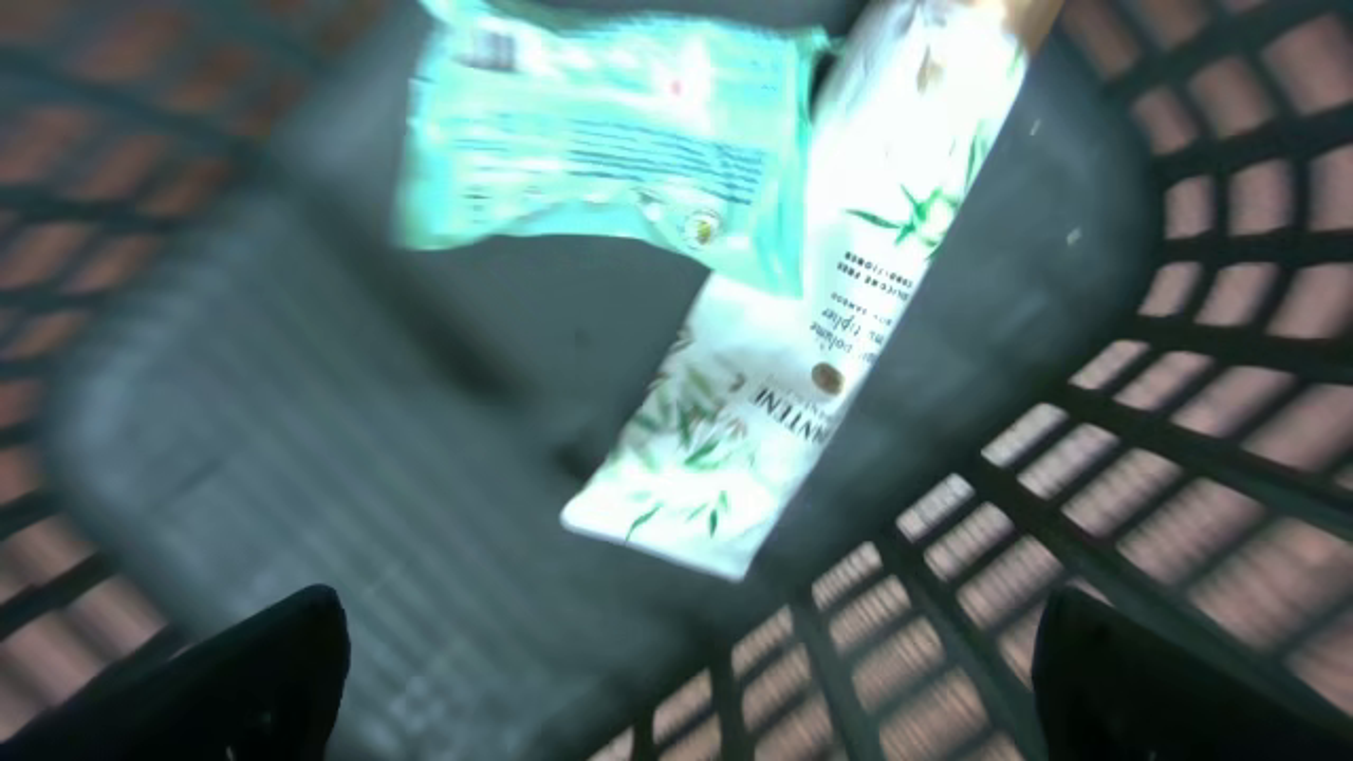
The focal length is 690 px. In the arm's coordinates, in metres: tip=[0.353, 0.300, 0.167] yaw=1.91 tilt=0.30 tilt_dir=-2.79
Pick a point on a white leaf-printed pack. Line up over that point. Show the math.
White leaf-printed pack: pixel (726, 434)
Going straight down, the gripper lands at: (677, 436)
Offset right in the picture: about 0.015 m
Offset up in the picture: about 0.001 m
Picture right, in the arm's axes = (cos(yaw), sin(yaw)) = (cos(1.91), sin(1.91)) = (-0.333, 0.943)
Picture up, in the arm's axes = (-sin(yaw), cos(yaw)) = (-0.943, -0.333)
Move = offset right * picture right + offset up * picture up = 0.015 * (-0.333, 0.943) + 0.001 * (-0.943, -0.333) = (-0.006, 0.014) m
Goal = tip + move = (0.353, 0.300) + (-0.006, 0.014) = (0.347, 0.314) m
Length of the move = sqrt((-0.006)^2 + 0.014^2) = 0.015 m
Lined up before the move (within 0.02 m)? 0.015 < 0.02, so yes
